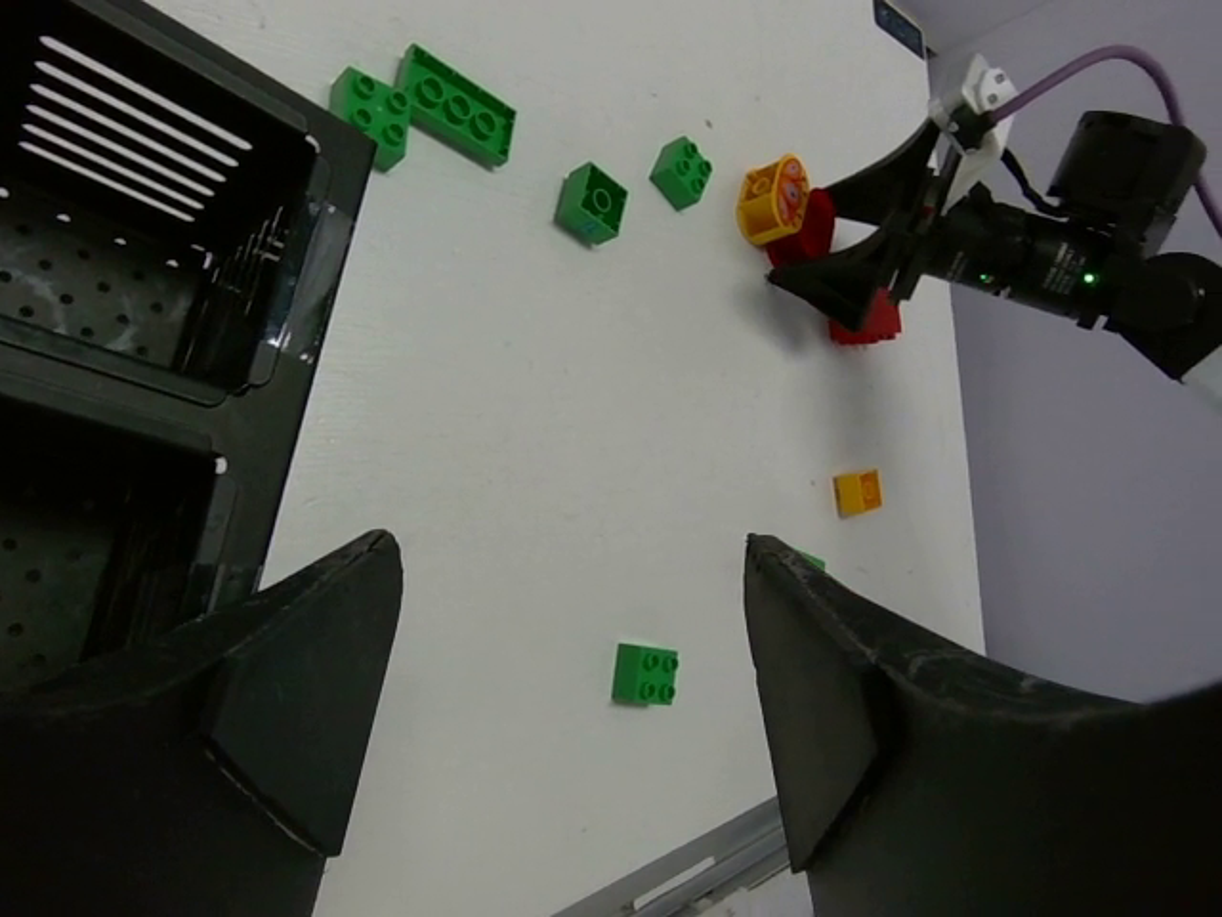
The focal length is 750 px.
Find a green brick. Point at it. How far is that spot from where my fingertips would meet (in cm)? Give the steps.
Where the fingertips would meet: at (569, 550), depth ≈ 14.9 cm
Green brick: at (646, 669), depth ≈ 42.6 cm
Forward = object depth − fingertip depth = 42.6 − 14.9 = 27.7 cm
Right of the fingertips ≈ 3.4 cm
Down from the fingertips ≈ 9.9 cm
Total distance = √(forward² + right² + down²) = √(27.7² + 3.4² + 9.9²) = 29.6 cm
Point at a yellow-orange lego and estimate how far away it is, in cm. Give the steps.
Location: (774, 191)
Edge pixels: (738, 214), (809, 186)
Span in the image = √((809 − 738)² + (214 − 186)²) = 76 px
Real span ≈ 5.8 cm
Depth = focal length × real span / span in the image = 750 × 5.8 / 76 = 57.2 cm
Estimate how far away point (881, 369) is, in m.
0.675
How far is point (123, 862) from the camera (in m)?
0.066
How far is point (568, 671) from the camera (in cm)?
41.4
